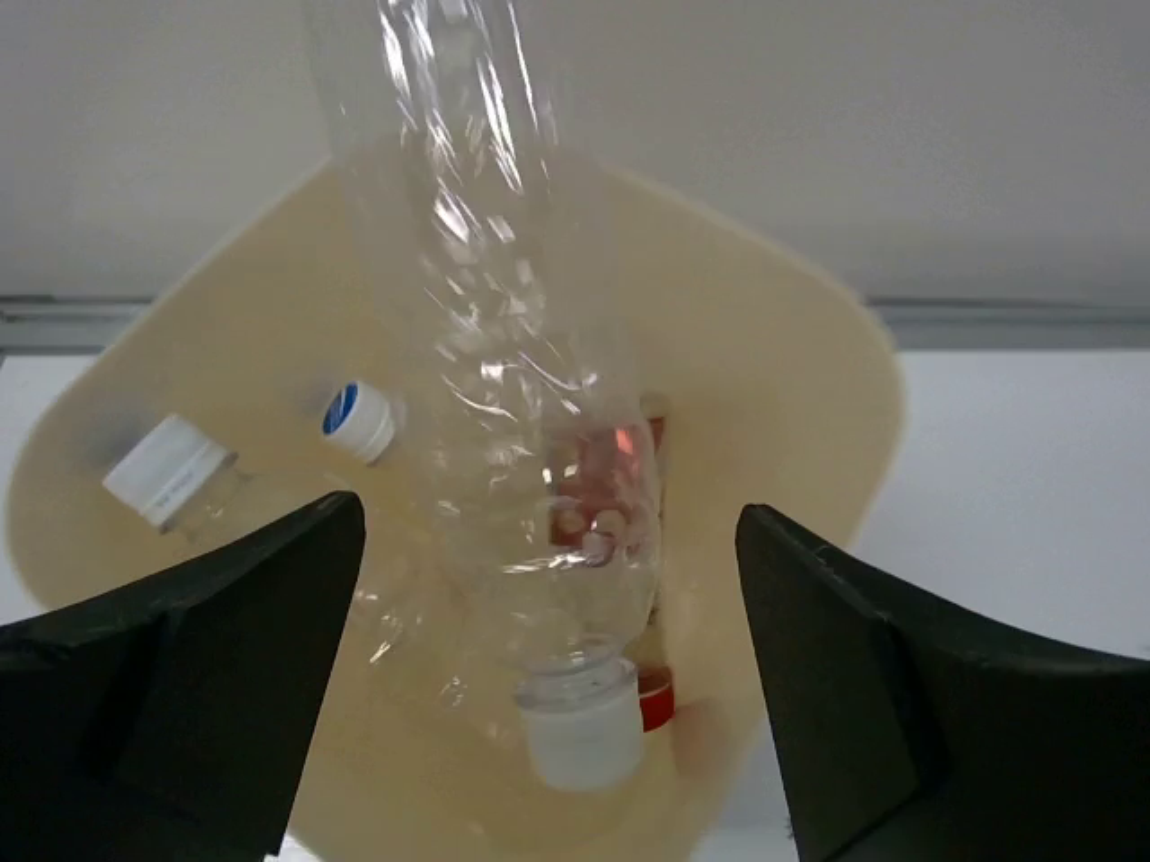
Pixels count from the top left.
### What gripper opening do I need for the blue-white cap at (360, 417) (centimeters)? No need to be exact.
It measures about 3 cm.

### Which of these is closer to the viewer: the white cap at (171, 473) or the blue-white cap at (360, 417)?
The white cap, I think.

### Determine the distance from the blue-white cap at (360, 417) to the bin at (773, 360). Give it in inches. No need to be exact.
Looks like 6 in.

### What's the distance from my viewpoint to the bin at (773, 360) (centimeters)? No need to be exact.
The depth is 24 cm.

